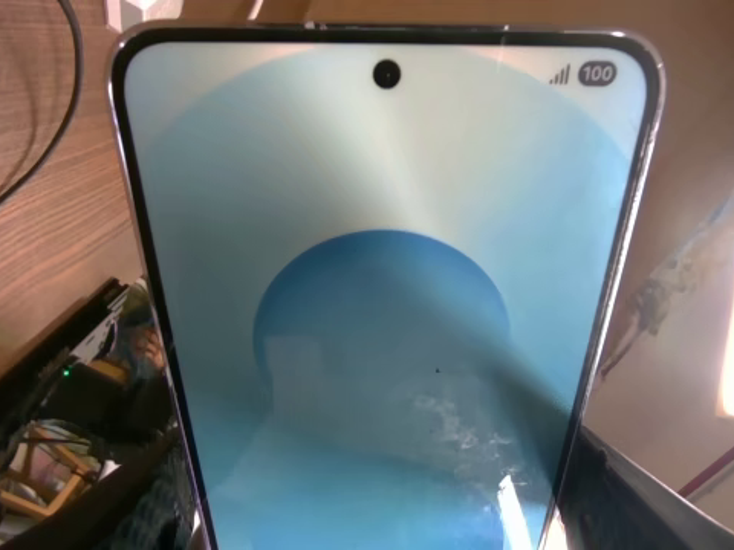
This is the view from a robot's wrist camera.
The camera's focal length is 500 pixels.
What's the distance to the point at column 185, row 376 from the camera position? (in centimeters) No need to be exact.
8 centimeters
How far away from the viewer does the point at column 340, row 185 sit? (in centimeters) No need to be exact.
7 centimeters
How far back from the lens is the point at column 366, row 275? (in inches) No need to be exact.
3 inches
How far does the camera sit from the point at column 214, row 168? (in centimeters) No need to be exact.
7 centimeters
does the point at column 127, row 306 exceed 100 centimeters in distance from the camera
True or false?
False
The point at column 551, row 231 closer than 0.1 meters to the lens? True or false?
True
